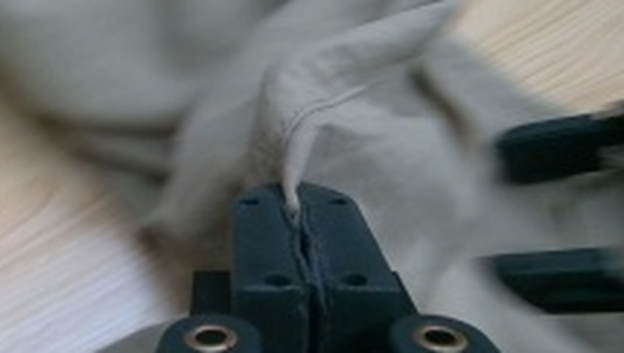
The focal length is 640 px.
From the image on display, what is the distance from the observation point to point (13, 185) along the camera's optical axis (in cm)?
20.3

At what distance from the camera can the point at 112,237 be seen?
202 mm

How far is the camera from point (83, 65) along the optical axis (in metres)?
0.212

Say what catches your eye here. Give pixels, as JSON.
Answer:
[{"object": "cloth", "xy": [293, 129]}]

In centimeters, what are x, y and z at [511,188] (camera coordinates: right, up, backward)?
(7.9, -0.5, -26.7)

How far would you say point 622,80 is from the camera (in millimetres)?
346

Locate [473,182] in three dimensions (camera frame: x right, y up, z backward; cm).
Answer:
(6.3, -0.3, -26.4)

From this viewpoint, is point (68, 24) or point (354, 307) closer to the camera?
point (354, 307)

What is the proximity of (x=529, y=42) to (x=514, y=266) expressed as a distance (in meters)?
0.171

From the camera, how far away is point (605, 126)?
0.252 meters

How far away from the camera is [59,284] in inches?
7.33

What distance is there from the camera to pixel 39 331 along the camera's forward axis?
17.5cm

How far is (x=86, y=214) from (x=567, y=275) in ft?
0.505

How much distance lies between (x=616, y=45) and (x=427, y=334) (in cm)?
33.9

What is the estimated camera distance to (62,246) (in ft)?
0.638

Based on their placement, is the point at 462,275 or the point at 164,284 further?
the point at 462,275

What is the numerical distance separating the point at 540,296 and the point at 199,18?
14.8 cm

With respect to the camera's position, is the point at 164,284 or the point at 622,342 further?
the point at 622,342
